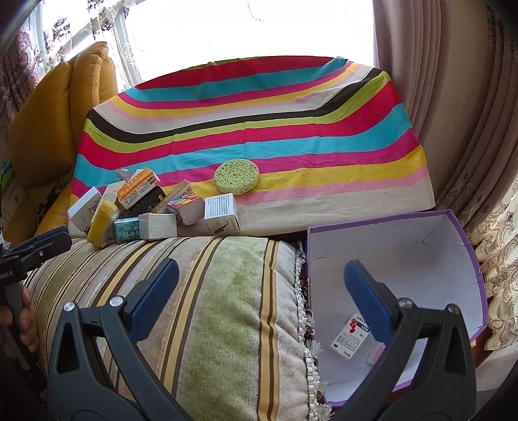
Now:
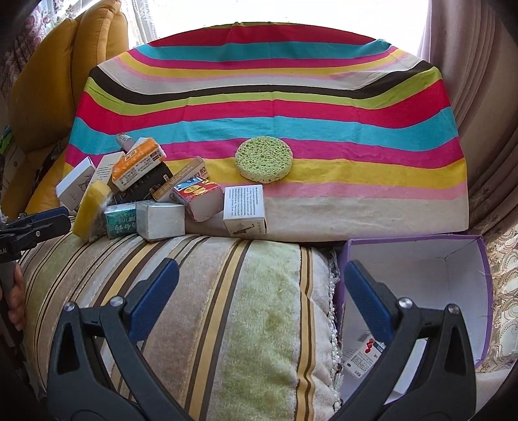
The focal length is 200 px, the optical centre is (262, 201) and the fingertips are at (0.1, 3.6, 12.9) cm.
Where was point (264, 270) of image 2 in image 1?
[234, 249]
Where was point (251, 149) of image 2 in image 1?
[225, 170]
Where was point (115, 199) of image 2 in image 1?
[121, 216]
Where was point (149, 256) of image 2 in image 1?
[144, 253]
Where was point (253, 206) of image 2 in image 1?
[226, 207]
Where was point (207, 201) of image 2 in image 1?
[192, 208]
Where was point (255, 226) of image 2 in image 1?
[229, 223]
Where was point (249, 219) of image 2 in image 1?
[223, 217]
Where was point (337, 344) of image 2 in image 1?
[306, 310]
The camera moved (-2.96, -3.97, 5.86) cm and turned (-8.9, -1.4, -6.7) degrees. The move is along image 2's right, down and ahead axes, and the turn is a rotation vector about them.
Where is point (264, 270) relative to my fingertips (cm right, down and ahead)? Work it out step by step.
Same point in image 1: (234, 249)
Lens distortion: small
Corrected for the turn = (234, 249) rotated by (8.9, 1.4, 6.7) degrees = (236, 214)
Shift in y = 214 − 270 = -56 px
Pixels from centre = 214 − 201 = 13 px
Depth = (focal length × move down − pixels from centre × move ahead) / shift = (200 × (-3.97) − 13 × 5.86) / (-56) = (-794 − 76.18) / (-56) = -870.18 / (-56) = 15.5 cm
Right of the camera ≈ 0.2 cm
Down from the camera ≈ 5.6 cm
Offset = (right, down, depth) − fingertips = (0.2, 5.6, 15.5) − (0.1, 3.6, 12.9) = (0.1, 2.0, 2.6) cm
Between the fingers? no
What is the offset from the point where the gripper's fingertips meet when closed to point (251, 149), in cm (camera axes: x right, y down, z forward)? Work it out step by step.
Same point in image 1: (225, 170)
Lens distortion: small
Corrected for the turn = (225, 170) rotated by (8.9, 1.4, 6.7) degrees = (235, 133)
Shift in x = 235 − 251 = -16 px
Pixels from centre = 235 − 262 = -27 px
Depth = (focal length × move right − pixels from centre × move ahead) / shift = (200 × (-2.96) − (-27) × 5.86) / (-16) = (-592 − (-158.22)) / (-16) = -433.78 / (-16) = 27.1 cm
Right of the camera ≈ -1.5 cm
Down from the camera ≈ -7.2 cm
Offset = (right, down, depth) − fingertips = (-1.5, -7.2, 27.1) − (0.1, 3.6, 12.9) = (-1.6, -10.8, 14.2) cm
Between the fingers? no
